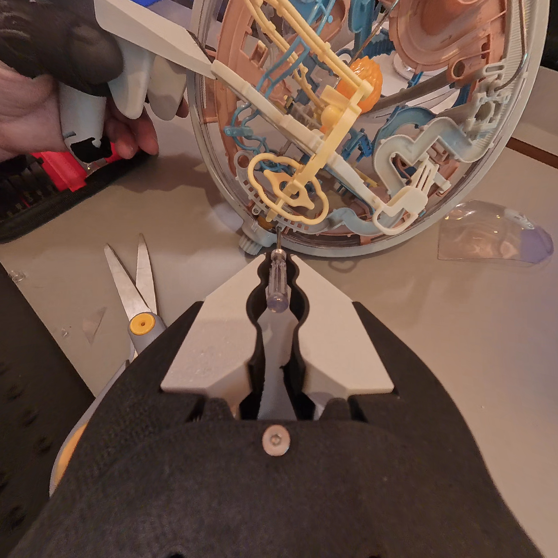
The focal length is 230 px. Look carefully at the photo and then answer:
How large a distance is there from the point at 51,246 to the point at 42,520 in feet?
0.853

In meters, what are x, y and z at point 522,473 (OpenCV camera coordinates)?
(0.152, 0.121, 0.146)

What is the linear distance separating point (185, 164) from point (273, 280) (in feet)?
0.711

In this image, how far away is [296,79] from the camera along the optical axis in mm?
128

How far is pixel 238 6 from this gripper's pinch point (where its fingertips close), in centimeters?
14.3

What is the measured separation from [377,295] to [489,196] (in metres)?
0.162

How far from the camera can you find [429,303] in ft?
0.625

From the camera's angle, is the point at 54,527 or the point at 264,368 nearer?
the point at 54,527

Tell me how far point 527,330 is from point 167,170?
0.359m

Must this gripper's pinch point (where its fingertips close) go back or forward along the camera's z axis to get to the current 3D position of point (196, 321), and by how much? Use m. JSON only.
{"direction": "back", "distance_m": 0.069}

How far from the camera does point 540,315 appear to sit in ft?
0.604

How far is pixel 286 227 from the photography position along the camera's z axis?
18.7 centimetres

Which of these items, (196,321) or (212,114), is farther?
(212,114)

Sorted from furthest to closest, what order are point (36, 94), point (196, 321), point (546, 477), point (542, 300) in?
point (542, 300) > point (36, 94) > point (546, 477) > point (196, 321)

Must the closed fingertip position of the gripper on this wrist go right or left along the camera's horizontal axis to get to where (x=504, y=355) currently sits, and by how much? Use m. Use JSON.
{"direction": "right", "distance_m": 0.167}

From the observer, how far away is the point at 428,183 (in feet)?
0.459

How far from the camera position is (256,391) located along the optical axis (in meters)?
0.167

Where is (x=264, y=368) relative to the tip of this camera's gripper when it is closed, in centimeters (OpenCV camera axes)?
(-1.1, 8.0, 1.7)

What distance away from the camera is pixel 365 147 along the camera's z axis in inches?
6.37

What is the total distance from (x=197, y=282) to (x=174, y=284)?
0.020 metres

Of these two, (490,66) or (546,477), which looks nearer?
(490,66)

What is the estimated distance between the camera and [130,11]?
4.94 inches

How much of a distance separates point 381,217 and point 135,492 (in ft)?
0.508

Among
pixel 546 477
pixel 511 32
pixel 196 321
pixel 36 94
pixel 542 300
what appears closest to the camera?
pixel 196 321

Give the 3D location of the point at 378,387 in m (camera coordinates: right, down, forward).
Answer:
(0.027, 0.030, 0.064)

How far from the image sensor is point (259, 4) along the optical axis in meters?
0.110

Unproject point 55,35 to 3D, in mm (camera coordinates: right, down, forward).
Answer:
(-123, -134, 129)
